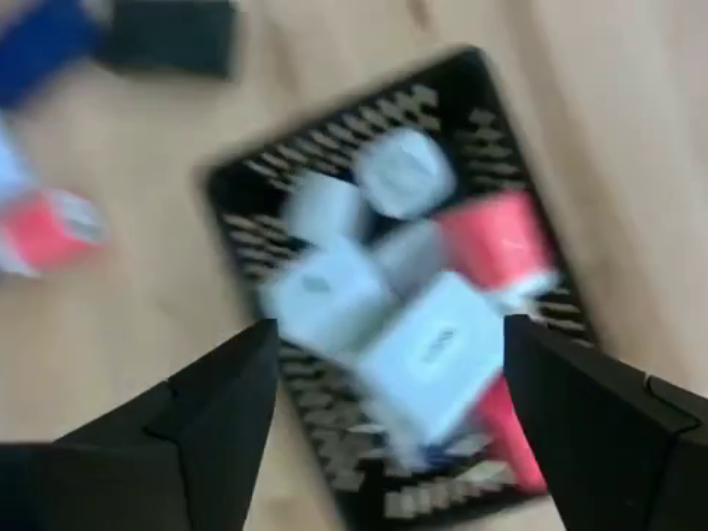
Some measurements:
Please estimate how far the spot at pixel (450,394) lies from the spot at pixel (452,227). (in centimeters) Close to 5.7 cm.
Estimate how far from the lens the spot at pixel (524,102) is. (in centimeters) About 21.1 cm.
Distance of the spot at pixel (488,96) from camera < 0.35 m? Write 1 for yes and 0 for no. 1
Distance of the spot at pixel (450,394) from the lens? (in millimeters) It's roughly 161 mm from the lens.
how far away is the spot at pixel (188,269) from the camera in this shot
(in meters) Roughly 0.234 m from the viewpoint.
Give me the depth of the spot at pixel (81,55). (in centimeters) It's 23.3 cm away.
